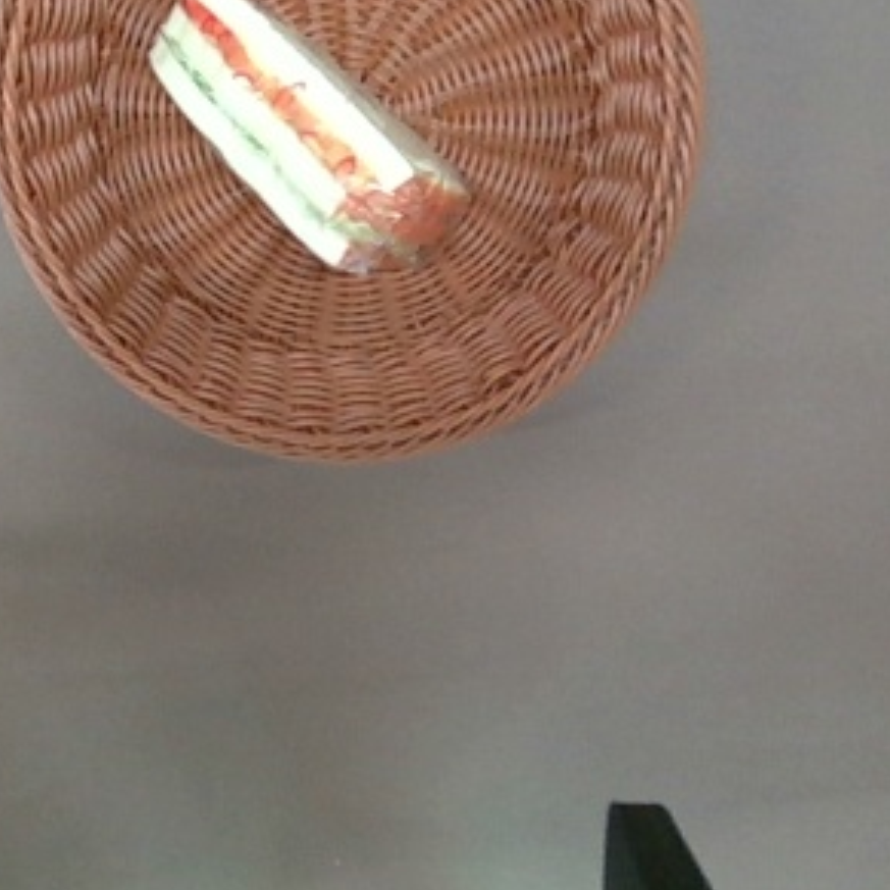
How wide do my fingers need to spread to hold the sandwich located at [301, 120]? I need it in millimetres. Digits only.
54

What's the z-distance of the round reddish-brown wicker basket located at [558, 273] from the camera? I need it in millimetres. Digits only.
537

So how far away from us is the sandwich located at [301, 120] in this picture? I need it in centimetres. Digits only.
44.3

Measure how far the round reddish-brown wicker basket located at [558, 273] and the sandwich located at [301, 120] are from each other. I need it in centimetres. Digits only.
15.3

